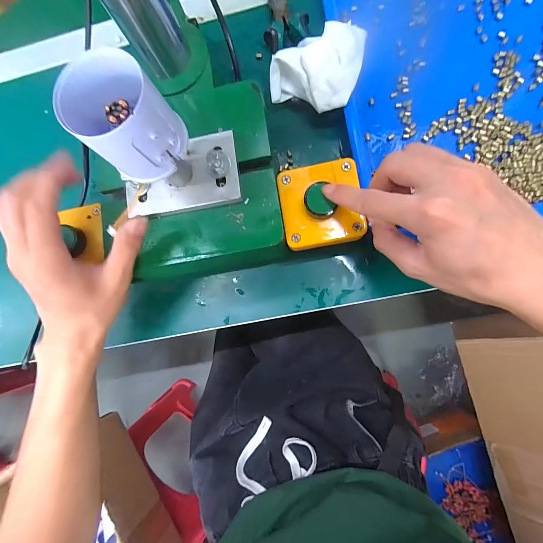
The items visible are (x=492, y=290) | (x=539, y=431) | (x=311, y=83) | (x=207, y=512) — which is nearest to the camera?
(x=492, y=290)

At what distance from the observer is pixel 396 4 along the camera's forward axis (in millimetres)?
303

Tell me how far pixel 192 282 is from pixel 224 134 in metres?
0.149

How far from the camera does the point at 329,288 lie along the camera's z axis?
29.0 cm

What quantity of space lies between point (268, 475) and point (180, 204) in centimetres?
36.5

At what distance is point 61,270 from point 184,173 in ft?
0.389

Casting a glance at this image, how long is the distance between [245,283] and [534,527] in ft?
2.443

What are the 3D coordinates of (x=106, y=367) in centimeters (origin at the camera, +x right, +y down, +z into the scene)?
(-55.9, 32.3, 98.2)

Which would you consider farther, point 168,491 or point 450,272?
point 168,491

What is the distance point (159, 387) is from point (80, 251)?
0.895 metres

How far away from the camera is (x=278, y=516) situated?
1.086 ft

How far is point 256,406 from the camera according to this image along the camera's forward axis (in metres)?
0.441

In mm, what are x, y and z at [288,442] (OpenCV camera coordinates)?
(23, 233, 397)

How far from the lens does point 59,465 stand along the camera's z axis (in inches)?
9.35

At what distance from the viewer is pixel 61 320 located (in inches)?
9.07

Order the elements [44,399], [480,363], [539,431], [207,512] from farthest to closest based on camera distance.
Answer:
[480,363]
[539,431]
[207,512]
[44,399]

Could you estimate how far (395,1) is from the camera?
0.995 feet

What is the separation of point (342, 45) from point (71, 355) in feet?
1.174

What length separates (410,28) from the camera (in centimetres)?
29.9

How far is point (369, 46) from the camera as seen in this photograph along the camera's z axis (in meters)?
0.302

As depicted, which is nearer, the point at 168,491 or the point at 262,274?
the point at 262,274

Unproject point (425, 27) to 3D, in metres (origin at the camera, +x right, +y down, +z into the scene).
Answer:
(0.158, -0.250, 0.298)

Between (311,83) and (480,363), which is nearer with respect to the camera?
(311,83)
